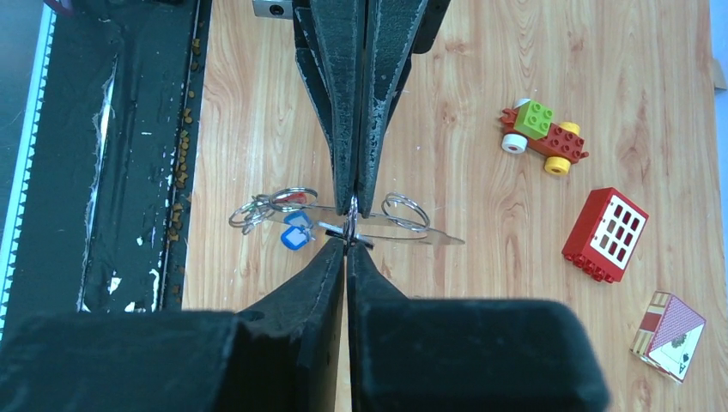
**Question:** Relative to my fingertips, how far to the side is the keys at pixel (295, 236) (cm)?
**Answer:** Estimate: 6 centimetres to the left.

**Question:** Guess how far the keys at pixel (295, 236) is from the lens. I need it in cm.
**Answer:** Approximately 37 centimetres.

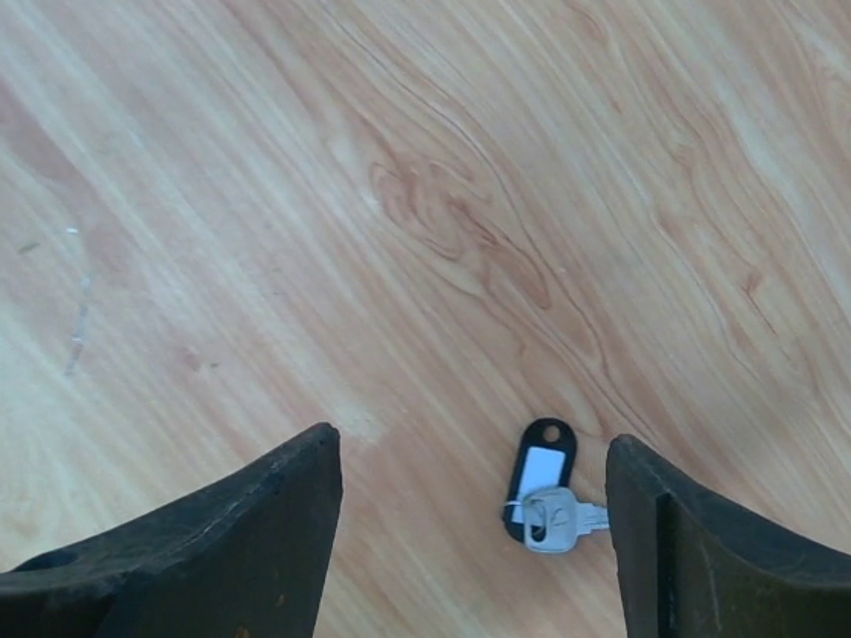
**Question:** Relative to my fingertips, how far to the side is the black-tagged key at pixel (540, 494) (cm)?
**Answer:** Estimate: 2 centimetres to the right.

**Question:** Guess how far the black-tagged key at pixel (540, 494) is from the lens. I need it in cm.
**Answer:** Approximately 25 centimetres.

